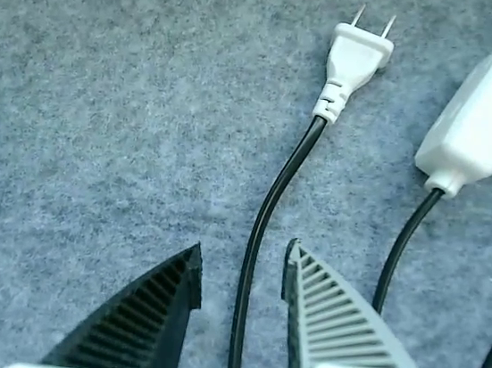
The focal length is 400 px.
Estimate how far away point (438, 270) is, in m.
0.14
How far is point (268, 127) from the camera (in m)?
0.16
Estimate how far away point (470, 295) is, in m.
0.14
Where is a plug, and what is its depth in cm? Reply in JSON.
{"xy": [358, 53], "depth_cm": 15.4}
